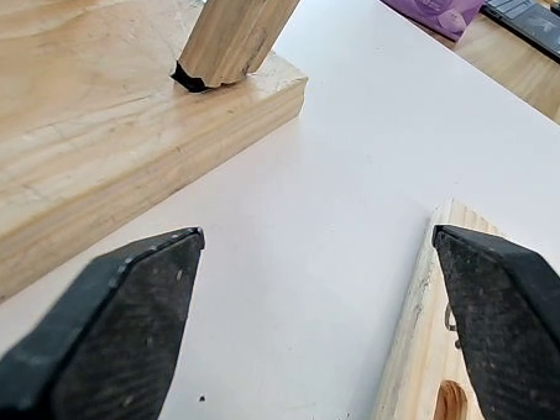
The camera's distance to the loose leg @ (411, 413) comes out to 4 inches.
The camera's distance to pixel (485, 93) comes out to 14 inches.
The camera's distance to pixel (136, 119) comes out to 6 inches.
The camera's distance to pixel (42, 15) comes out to 7 inches.
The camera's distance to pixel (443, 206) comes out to 8 inches.
